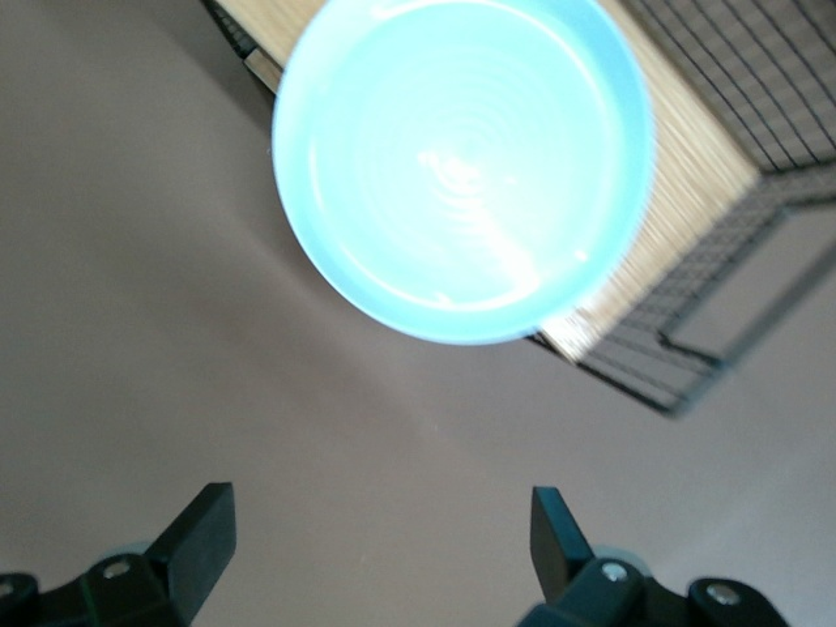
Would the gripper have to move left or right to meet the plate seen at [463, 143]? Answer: right
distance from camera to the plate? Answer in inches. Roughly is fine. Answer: 10
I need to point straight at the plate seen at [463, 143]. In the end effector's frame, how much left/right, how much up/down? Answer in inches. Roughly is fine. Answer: right by 1 and up by 5
